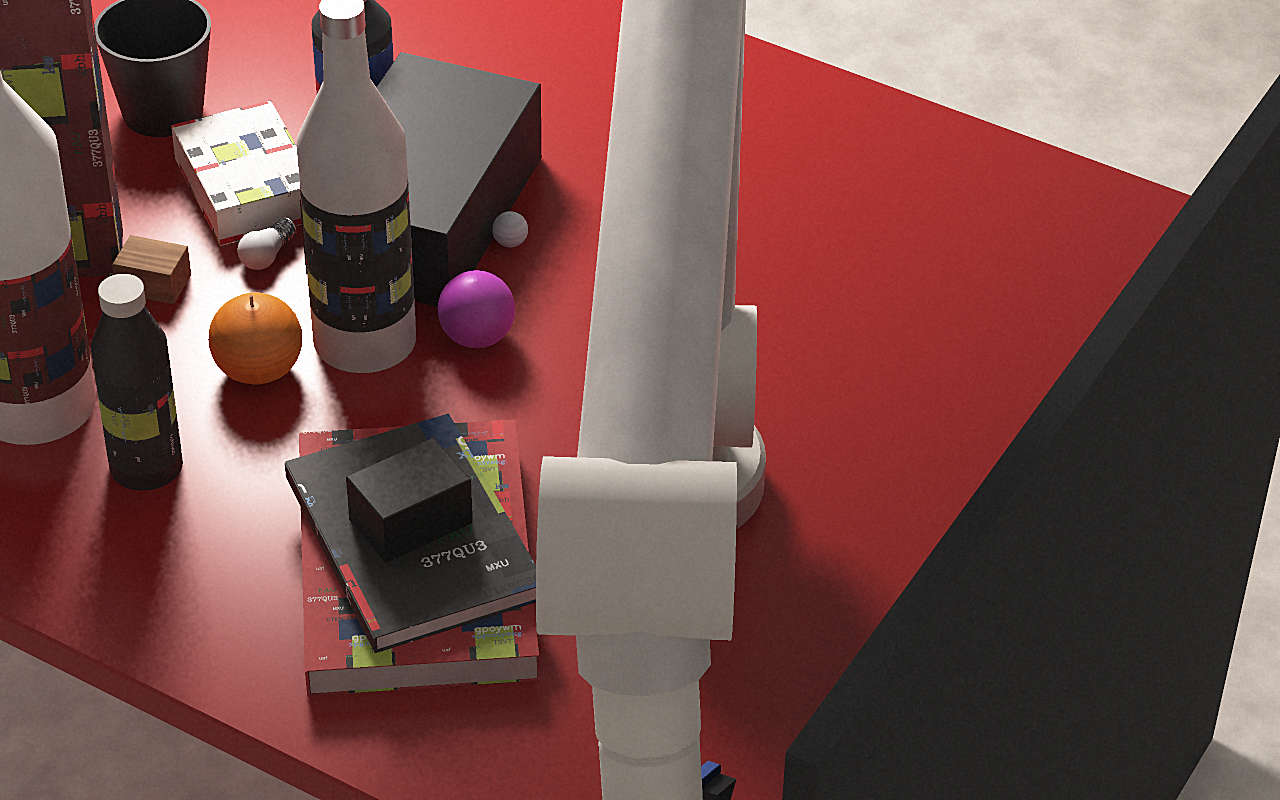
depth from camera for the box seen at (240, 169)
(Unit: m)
Roughly 2.3 m
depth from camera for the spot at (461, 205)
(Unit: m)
Roughly 2.2 m
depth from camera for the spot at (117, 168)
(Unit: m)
Roughly 2.3 m
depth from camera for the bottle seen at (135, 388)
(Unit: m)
Roughly 2.0 m
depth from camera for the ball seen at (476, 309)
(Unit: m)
Roughly 2.2 m
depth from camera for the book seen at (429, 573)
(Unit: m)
Roughly 2.0 m
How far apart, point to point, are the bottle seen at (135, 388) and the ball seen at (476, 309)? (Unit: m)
Roughly 0.3 m
